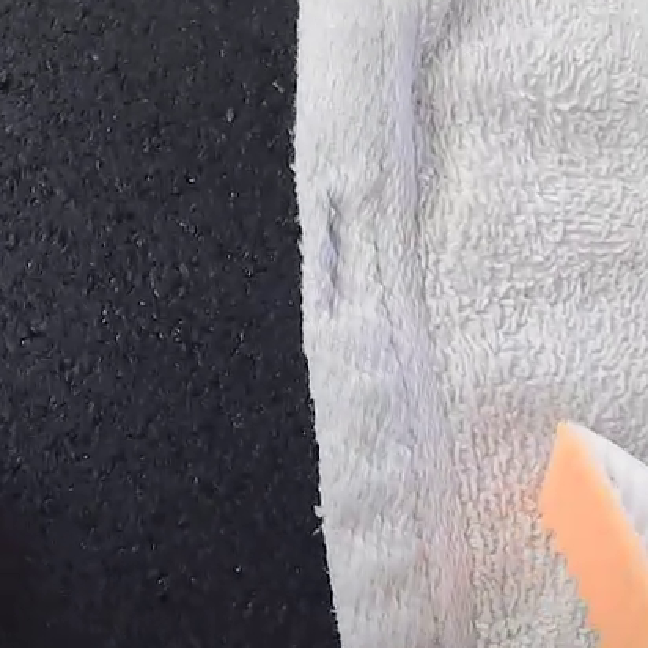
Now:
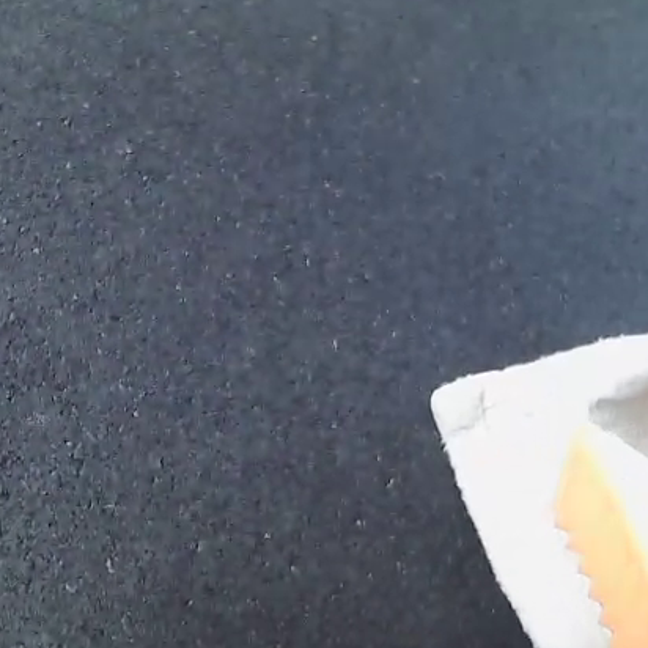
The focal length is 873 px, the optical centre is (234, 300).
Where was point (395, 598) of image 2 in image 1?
out of view
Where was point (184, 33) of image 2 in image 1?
out of view
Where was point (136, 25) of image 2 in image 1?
out of view
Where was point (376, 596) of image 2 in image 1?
out of view
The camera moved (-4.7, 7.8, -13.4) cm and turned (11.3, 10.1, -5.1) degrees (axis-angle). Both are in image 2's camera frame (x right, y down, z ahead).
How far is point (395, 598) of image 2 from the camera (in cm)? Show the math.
In image 1: out of view, so can't triangulate
Depth: about 18.9 cm
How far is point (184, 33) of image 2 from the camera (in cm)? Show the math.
In image 1: out of view, so can't triangulate
Depth: about 25.4 cm
